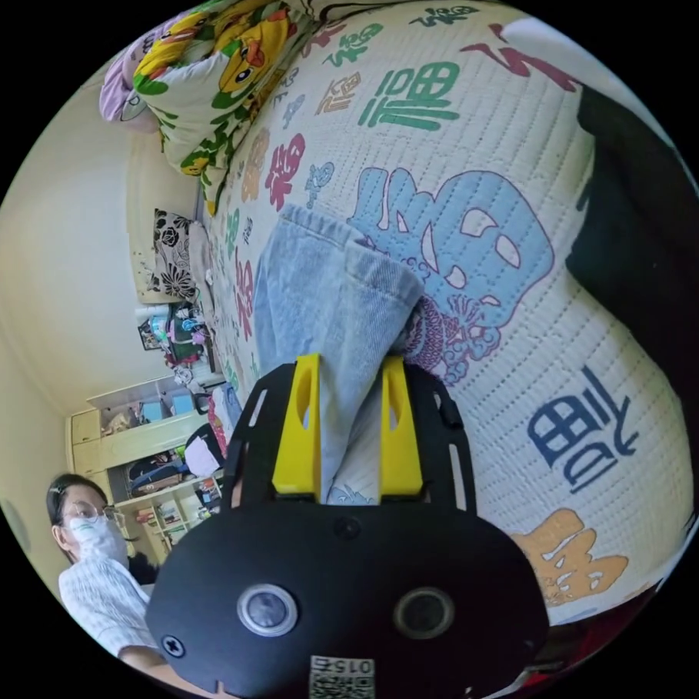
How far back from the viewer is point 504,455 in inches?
3.96

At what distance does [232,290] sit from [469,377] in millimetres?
602

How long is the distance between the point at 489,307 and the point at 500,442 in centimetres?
7.9

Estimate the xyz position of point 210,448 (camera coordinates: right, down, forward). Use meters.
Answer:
(-1.166, 0.806, 1.471)

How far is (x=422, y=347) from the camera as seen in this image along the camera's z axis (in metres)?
0.14

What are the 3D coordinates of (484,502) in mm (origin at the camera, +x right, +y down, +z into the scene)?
(96, 106, 111)

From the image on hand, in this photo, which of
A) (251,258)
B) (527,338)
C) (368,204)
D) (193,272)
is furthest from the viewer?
(193,272)

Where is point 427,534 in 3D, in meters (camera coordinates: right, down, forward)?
(0.019, 0.045, 0.039)

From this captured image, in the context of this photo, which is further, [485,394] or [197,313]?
[197,313]

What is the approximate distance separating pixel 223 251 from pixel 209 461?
164.9 cm

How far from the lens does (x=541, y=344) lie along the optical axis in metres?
0.08

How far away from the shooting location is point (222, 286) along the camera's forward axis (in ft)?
2.21

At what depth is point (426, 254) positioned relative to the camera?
123 millimetres

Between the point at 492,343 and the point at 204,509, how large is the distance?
9.632 feet

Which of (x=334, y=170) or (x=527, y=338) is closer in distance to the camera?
(x=527, y=338)

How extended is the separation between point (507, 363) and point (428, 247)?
8.2 centimetres

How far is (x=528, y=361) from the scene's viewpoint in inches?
3.47

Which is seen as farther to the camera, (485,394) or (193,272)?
(193,272)

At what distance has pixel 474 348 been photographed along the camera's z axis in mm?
111

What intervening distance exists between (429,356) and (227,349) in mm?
932

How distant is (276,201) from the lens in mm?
265

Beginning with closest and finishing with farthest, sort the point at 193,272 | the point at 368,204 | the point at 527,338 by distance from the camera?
the point at 527,338 → the point at 368,204 → the point at 193,272

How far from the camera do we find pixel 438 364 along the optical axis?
0.13 meters
